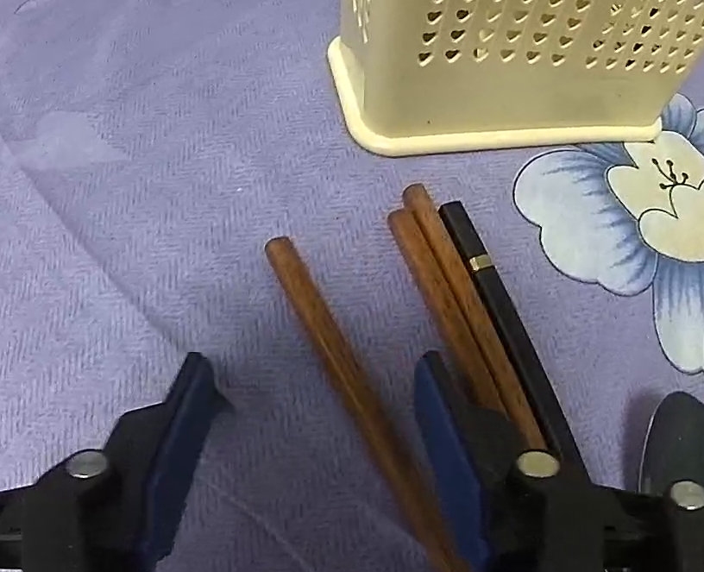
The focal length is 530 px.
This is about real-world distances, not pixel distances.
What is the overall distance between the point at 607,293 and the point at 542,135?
6.0 cm

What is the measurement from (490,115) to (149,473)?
0.469 feet

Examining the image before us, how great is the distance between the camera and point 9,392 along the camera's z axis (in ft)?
0.388

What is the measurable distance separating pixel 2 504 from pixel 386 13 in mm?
137

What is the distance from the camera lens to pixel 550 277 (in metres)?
0.152

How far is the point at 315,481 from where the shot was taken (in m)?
0.119

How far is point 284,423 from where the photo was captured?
4.92 inches

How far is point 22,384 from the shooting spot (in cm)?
12.0

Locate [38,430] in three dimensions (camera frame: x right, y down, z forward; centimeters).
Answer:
(-7.9, 3.9, 11.5)

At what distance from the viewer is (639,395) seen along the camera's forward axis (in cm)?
13.6

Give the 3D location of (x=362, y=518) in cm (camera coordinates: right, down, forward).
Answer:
(0.3, 5.5, 11.6)

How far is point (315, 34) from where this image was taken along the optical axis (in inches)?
7.53

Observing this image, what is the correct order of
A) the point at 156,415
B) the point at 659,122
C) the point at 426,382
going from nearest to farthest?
the point at 156,415, the point at 426,382, the point at 659,122

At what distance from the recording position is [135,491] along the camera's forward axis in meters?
0.072

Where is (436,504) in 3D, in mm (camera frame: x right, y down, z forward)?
(21, 52, 118)

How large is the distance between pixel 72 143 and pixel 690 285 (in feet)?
0.709

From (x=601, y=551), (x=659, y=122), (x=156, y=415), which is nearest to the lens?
(x=601, y=551)

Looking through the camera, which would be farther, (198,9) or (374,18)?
(198,9)

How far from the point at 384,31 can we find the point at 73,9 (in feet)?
0.517

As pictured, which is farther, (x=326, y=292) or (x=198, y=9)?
(x=198, y=9)

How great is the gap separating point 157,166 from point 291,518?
0.111m

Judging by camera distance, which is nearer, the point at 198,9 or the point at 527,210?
the point at 527,210

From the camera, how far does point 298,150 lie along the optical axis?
164 mm
